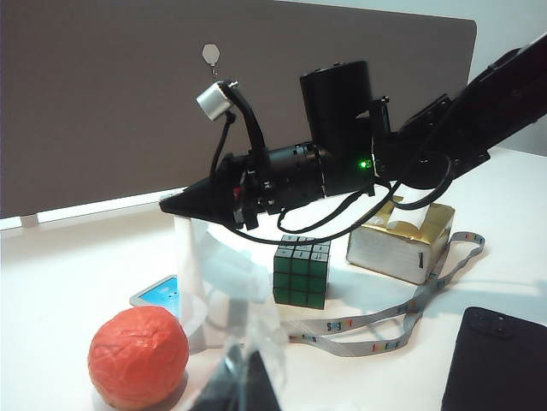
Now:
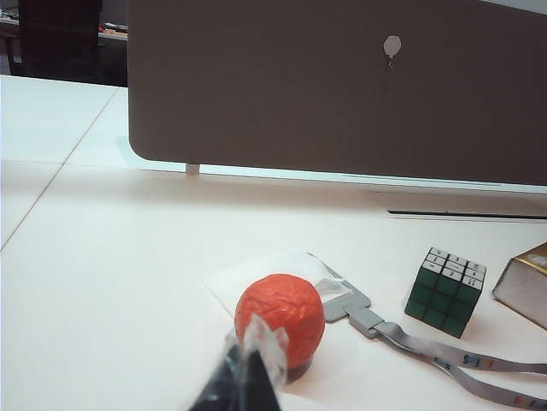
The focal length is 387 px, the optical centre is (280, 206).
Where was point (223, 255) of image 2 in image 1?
[77, 305]
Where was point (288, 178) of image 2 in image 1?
[145, 202]
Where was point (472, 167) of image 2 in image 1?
hidden
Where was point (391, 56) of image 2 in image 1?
[212, 64]
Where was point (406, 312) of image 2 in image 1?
[274, 301]
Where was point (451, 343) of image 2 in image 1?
[316, 316]
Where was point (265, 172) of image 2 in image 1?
[118, 202]
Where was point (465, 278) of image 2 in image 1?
[313, 255]
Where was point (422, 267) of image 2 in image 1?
[275, 256]
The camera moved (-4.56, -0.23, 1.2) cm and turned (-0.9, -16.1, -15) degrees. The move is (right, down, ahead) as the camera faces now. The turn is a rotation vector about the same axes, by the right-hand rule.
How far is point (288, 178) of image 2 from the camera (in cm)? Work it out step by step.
In image 1: (145, 202)
Lens distortion: small
With the camera's turn undone = (145, 202) rotated by (0.9, 16.1, 15) degrees = (264, 177)
Shift in x = 264 - 288 = -24 px
Pixels from centre = 264 - 280 = -16 px
Depth = (focal length * move right - pixels from centre * move ahead) / shift = (387 * (-4.56) - (-16) * 1.2) / (-24) = (-1764.72 - (-19.2)) / (-24) = -1745.52 / (-24) = 72.7 cm
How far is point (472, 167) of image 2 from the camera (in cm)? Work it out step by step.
In image 1: hidden, so can't triangulate
Depth ~ 79.8 cm
